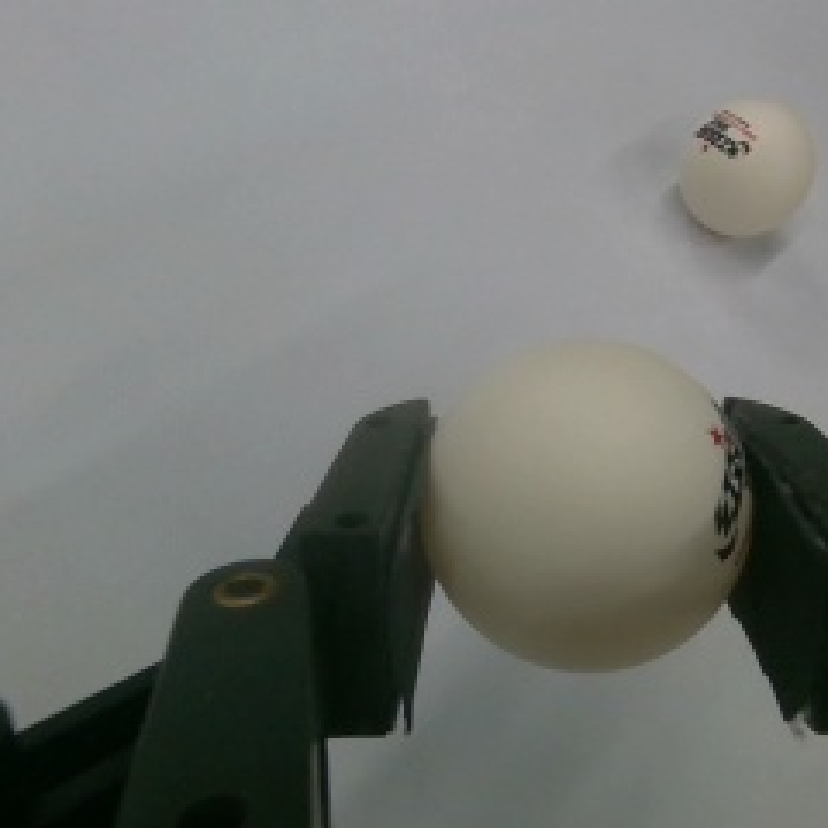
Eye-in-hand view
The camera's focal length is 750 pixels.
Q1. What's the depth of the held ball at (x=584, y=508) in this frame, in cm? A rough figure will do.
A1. 7 cm or so.

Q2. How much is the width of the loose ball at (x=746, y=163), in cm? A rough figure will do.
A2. About 4 cm.

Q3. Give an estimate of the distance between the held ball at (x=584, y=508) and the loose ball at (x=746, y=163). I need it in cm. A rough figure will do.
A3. Estimated: 18 cm.

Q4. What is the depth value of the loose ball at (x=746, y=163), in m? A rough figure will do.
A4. I'd estimate 0.21 m.

